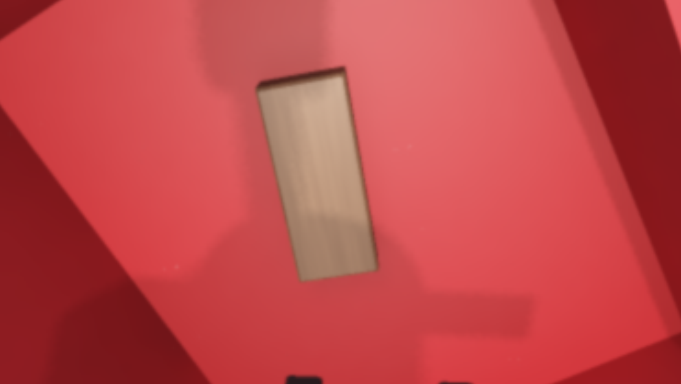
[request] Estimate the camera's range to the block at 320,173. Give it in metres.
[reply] 0.204 m
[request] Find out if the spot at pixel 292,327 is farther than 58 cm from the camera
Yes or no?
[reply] no
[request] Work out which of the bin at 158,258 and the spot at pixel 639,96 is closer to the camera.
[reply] the spot at pixel 639,96
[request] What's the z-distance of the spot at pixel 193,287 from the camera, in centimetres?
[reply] 23.5 cm
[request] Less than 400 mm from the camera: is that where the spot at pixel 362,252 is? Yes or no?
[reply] yes
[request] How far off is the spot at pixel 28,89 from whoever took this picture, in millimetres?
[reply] 211 mm
